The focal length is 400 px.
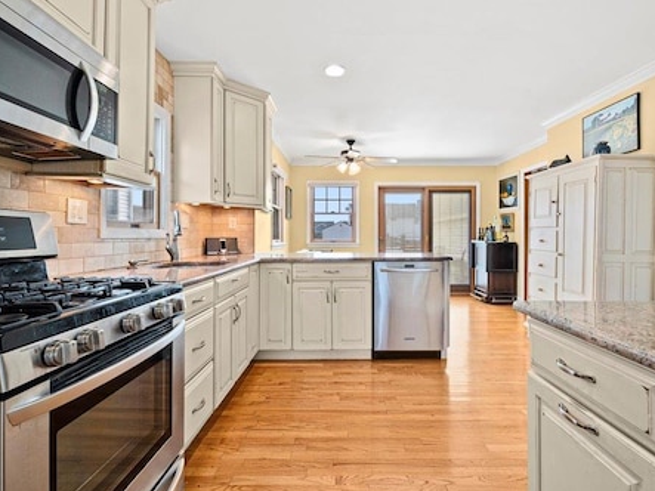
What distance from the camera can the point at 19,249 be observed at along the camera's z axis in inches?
58.1

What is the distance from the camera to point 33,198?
1.67m

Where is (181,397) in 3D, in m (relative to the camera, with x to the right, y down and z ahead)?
(-0.60, 0.62, 1.68)

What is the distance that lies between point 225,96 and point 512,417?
3.21 m

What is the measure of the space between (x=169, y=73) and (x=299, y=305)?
7.01ft

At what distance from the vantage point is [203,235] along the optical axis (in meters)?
3.56

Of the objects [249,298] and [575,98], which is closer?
[249,298]

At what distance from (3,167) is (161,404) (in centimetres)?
106

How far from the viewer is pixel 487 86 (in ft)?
11.7

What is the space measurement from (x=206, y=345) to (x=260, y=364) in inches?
53.7

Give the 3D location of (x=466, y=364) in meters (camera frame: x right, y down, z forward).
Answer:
(1.19, 1.01, 3.38)

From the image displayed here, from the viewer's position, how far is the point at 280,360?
3525 mm

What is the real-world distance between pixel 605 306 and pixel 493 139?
4975 mm

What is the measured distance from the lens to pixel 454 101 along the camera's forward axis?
13.1ft

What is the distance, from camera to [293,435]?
223cm

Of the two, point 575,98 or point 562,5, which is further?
point 575,98

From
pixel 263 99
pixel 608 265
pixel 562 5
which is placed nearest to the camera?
pixel 562 5

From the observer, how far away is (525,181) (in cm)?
598

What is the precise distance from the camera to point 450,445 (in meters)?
2.10

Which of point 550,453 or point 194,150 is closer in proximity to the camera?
point 550,453

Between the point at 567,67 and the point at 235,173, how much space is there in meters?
2.88

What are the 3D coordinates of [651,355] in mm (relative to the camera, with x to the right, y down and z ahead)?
(596, 202, 718)

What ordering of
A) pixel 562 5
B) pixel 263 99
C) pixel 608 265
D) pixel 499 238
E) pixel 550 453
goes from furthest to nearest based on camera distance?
pixel 499 238, pixel 263 99, pixel 608 265, pixel 562 5, pixel 550 453
